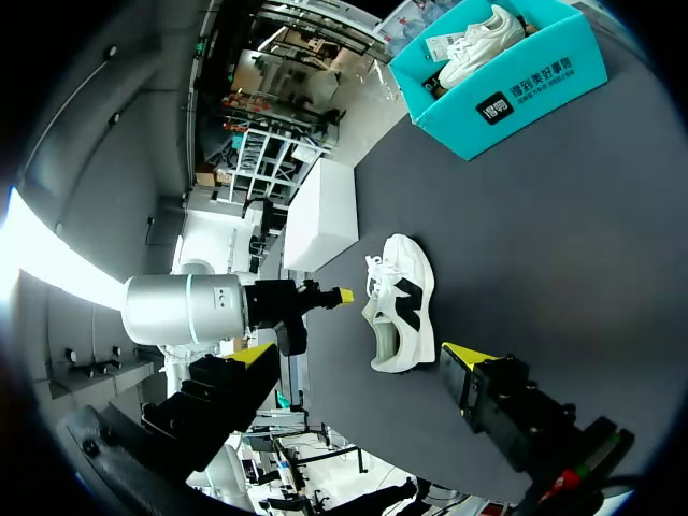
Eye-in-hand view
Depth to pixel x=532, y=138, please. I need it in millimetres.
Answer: About 261 mm
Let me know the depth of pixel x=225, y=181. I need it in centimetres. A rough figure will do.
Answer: About 392 cm
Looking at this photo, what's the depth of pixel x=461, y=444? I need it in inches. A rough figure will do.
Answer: About 12 in
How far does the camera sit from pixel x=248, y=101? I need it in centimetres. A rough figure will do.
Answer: About 236 cm
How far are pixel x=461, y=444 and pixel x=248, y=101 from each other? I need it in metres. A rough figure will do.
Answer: About 3.88 m
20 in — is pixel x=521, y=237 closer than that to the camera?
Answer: Yes
